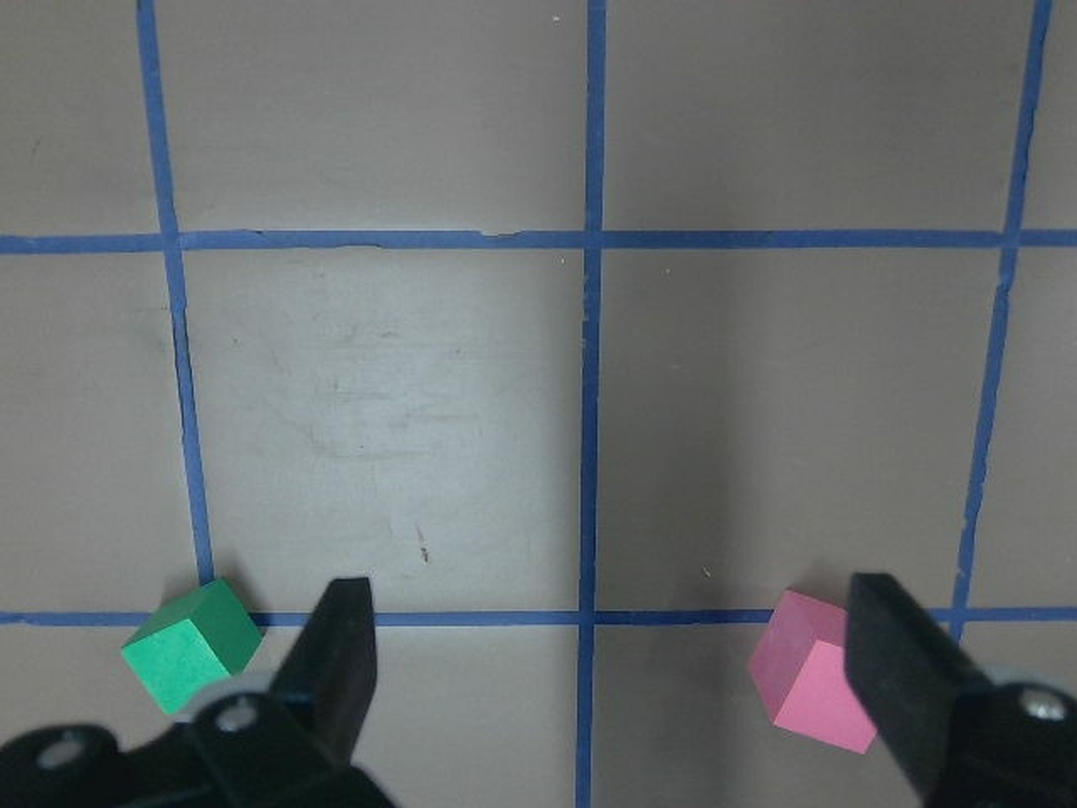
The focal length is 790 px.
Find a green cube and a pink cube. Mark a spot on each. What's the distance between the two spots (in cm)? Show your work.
Green cube: pixel (199, 638), depth ~ 45.0 cm
Pink cube: pixel (798, 660), depth ~ 45.3 cm
Offset across the image ~ 34.4 cm
Depth offset = 45.3 - 45.0 = 0.3 cm
Straight-line distance = sqrt(offset across the image**2 + depth offset**2) = sqrt(34.4**2 + 0.3**2) = 34.4 cm
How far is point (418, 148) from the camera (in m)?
0.432
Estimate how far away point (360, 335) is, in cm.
45.6
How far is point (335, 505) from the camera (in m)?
0.480
